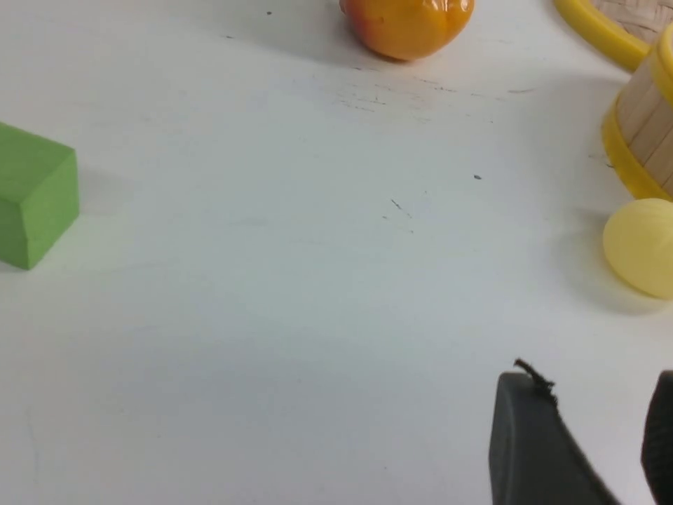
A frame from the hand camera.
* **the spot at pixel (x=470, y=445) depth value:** 23 cm
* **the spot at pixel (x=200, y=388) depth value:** 22 cm
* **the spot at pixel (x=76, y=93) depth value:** 31 cm
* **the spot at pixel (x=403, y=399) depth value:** 24 cm
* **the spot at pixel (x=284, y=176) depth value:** 31 cm
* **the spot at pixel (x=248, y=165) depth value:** 31 cm
